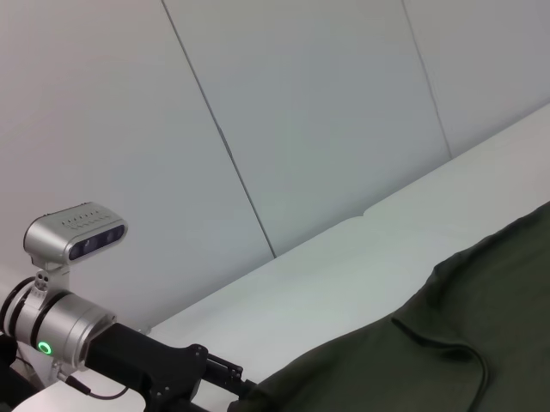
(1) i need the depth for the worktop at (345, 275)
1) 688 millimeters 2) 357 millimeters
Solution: 1
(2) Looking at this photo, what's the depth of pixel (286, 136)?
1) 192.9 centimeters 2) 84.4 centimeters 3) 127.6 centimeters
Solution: 2
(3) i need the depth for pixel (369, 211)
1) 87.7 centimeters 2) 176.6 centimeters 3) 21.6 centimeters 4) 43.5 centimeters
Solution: 1
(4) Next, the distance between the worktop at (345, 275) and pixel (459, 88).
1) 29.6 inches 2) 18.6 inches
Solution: 2
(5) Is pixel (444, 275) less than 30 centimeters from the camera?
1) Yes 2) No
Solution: 2
